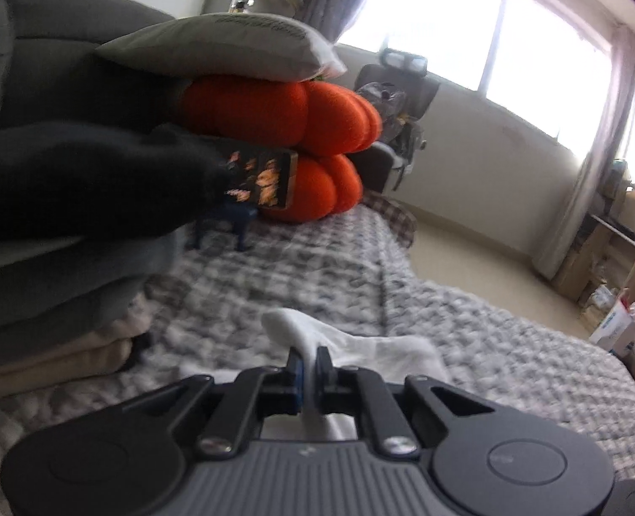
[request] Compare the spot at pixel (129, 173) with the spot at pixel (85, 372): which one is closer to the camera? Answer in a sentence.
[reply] Measured from the camera, the closer of the spot at pixel (129, 173) and the spot at pixel (85, 372) is the spot at pixel (129, 173).
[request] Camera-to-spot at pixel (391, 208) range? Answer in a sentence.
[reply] The camera is separated from the spot at pixel (391, 208) by 75.1 cm.
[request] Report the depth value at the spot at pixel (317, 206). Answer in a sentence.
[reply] Measured from the camera, the spot at pixel (317, 206) is 47.6 cm away.
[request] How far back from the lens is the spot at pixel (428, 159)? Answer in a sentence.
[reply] Looking through the camera, the spot at pixel (428, 159) is about 210.0 cm away.
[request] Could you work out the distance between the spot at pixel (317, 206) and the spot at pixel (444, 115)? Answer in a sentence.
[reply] The spot at pixel (444, 115) lies at a distance from the spot at pixel (317, 206) of about 196.8 cm.
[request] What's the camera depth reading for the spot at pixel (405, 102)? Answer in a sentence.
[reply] Along the camera's viewing axis, the spot at pixel (405, 102) is 152.1 cm out.
